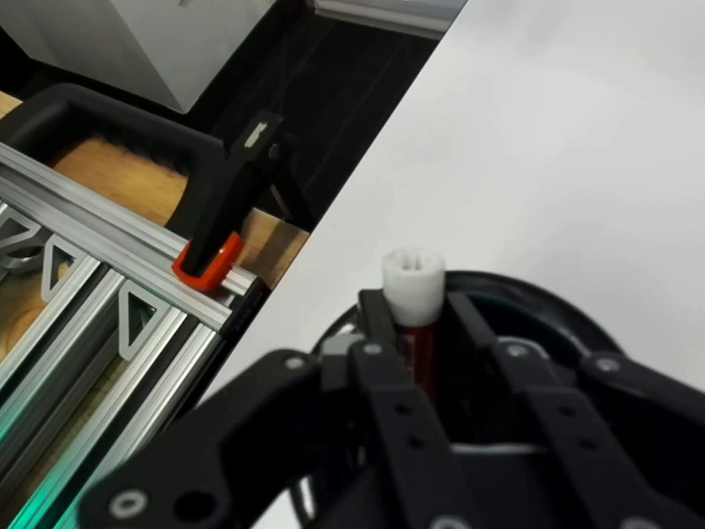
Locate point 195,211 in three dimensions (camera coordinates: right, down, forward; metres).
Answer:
(-0.098, -0.033, 0.329)

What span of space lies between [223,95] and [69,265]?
124.4cm

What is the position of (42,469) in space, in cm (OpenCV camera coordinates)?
(-17.7, 11.7, 29.7)

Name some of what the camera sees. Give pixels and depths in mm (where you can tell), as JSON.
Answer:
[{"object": "marker", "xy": [414, 315], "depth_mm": 169}, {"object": "mug", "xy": [549, 299]}]

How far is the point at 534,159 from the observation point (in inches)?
11.98

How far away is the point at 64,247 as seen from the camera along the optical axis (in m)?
0.337

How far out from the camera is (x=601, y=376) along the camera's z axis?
120mm

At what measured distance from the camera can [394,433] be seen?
3.59 inches

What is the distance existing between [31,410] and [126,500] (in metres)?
0.262

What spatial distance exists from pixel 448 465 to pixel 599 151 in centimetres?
26.1

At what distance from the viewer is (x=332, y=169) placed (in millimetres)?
1343

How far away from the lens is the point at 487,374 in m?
0.129

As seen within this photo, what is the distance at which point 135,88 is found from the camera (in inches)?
56.20

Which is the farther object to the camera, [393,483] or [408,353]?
[408,353]

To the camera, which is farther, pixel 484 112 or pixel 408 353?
pixel 484 112

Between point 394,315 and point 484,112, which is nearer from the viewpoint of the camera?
point 394,315

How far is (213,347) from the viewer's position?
0.936 feet

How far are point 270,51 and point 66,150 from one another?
1.273 m
